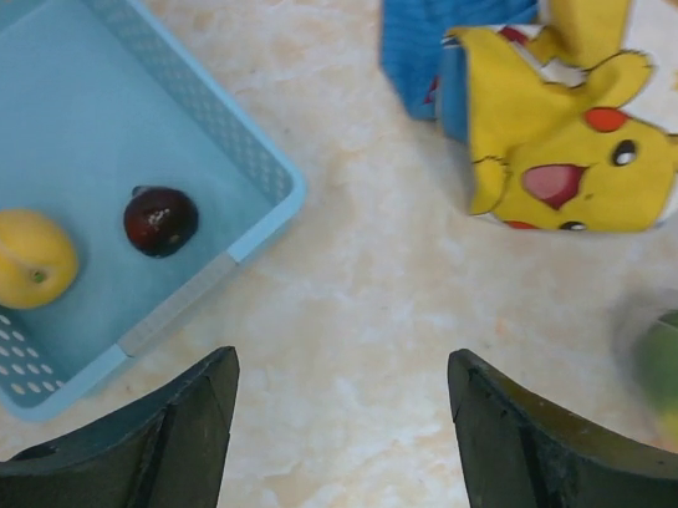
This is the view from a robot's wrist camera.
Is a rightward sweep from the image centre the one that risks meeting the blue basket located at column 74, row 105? No
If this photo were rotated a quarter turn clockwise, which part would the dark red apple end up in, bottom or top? Top
